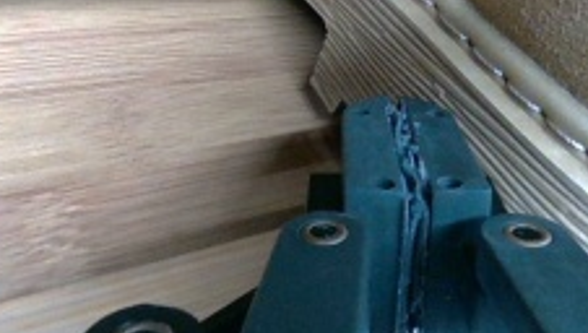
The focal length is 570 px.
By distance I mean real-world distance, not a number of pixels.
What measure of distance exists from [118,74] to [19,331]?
0.197 ft

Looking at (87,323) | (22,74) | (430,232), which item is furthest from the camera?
(22,74)

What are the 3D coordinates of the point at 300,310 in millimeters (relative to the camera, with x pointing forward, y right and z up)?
(62, 1, -15)

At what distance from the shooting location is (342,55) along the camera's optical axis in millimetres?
140

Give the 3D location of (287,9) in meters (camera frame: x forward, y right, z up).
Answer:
(0.165, -0.002, 0.047)

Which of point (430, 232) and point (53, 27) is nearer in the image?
point (430, 232)

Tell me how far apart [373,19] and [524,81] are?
44 mm

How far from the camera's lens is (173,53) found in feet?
0.466

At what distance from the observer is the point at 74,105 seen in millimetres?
125

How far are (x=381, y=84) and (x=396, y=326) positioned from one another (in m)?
0.061

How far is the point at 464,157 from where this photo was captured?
84 millimetres

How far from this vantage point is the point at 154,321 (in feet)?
0.209

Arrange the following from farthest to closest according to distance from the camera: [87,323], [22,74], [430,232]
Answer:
[22,74]
[87,323]
[430,232]

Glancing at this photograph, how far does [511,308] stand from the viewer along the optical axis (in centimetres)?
6.4

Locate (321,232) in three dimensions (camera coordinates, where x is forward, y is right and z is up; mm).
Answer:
(75, 4, -9)

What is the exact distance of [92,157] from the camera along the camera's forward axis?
11.9 cm

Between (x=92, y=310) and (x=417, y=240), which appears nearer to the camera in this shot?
(x=417, y=240)

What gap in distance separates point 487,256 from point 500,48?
0.056 metres

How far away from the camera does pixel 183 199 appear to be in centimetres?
12.0

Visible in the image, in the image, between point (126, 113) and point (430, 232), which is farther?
point (126, 113)

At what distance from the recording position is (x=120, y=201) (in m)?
0.116

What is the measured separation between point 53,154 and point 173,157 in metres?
0.023
